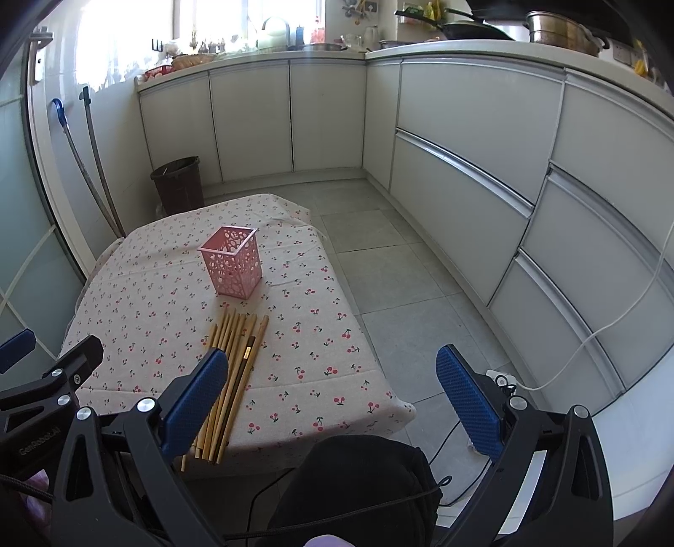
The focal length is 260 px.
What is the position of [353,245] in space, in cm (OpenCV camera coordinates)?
(8.1, -12.6, 99.3)

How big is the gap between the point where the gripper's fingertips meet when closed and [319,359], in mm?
236

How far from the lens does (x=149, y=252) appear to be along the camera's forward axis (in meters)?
0.53

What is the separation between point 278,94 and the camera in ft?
3.42

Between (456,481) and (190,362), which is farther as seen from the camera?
(456,481)

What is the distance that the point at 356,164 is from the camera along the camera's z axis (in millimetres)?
1420

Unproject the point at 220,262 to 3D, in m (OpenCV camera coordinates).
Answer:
(-0.175, -0.025, 0.382)

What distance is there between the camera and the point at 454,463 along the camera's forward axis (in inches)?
16.70

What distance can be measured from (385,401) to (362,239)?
0.79m

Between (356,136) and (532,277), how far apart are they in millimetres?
1190

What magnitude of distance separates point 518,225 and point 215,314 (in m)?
0.66

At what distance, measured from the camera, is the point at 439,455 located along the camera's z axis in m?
0.45

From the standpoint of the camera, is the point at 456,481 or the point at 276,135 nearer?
the point at 456,481

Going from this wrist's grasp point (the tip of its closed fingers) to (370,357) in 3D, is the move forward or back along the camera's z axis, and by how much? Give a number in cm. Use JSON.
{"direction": "forward", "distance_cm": 22.5}

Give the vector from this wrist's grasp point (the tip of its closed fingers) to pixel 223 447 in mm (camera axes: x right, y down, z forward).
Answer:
(-133, 168, 115)

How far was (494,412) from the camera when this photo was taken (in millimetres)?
62

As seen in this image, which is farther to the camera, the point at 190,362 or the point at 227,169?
the point at 227,169

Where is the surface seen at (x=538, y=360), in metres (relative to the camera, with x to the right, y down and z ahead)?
(0.492, 0.196, 0.450)

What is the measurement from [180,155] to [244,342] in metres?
1.25

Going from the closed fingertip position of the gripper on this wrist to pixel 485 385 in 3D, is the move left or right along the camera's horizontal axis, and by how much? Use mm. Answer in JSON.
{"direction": "right", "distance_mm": 54}

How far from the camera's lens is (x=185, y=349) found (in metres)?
0.35

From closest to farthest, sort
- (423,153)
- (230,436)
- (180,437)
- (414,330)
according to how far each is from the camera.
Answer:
(180,437) < (230,436) < (414,330) < (423,153)

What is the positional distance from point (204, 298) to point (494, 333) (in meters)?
0.78

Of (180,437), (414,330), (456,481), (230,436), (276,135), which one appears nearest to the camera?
(180,437)

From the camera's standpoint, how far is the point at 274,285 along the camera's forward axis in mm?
460

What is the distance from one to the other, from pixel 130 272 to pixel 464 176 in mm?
919

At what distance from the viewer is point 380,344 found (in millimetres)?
674
